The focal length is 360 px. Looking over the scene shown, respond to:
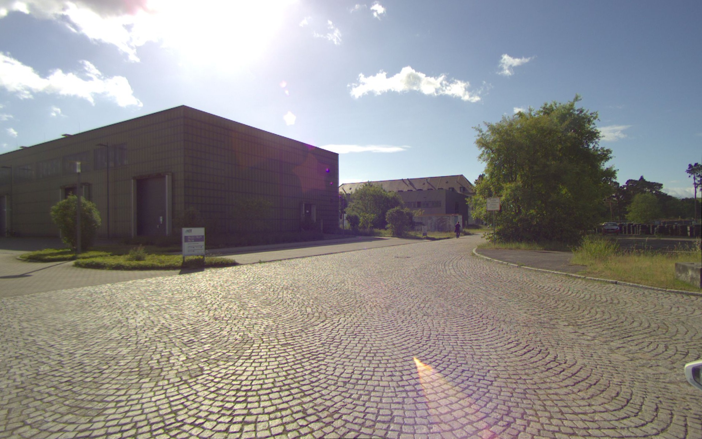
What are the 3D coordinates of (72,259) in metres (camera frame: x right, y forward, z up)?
(-10.42, 13.35, -1.33)

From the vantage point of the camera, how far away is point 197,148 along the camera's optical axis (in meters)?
29.3

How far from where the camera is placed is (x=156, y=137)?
2964 centimetres

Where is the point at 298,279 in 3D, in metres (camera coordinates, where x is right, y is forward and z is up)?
(-1.48, 9.65, -1.48)

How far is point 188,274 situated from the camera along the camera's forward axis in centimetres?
1073

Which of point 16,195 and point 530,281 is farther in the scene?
point 16,195

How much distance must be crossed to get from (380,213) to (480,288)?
45202 millimetres

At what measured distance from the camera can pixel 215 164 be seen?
1214 inches

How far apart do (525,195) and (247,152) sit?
24244 mm

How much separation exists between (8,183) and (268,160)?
115ft

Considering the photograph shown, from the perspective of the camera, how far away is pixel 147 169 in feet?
99.9

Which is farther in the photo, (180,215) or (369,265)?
(180,215)

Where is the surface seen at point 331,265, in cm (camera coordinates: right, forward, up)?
(-79, 1283, -147)

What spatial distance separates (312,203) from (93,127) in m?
22.6

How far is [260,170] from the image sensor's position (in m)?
35.6

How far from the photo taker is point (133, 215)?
31.0 metres

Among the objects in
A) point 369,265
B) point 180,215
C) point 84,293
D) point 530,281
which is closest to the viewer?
point 84,293

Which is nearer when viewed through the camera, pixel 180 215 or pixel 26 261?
pixel 26 261

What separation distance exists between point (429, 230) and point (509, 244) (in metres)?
22.9

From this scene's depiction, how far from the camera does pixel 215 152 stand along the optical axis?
3082 centimetres

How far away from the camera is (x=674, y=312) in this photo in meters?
6.25

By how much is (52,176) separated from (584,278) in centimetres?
4879

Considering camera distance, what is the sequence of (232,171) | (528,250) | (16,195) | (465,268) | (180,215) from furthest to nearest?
(16,195), (232,171), (180,215), (528,250), (465,268)
